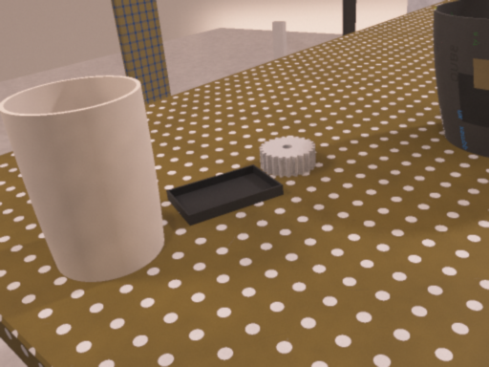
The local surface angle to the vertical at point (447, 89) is 11 degrees.
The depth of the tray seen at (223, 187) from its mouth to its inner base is 0.8 cm.
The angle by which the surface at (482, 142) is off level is 75 degrees.
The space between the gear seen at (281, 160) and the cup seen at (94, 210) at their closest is 12.3 cm.
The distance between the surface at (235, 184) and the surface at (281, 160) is 4.8 cm.
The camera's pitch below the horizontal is 27 degrees.
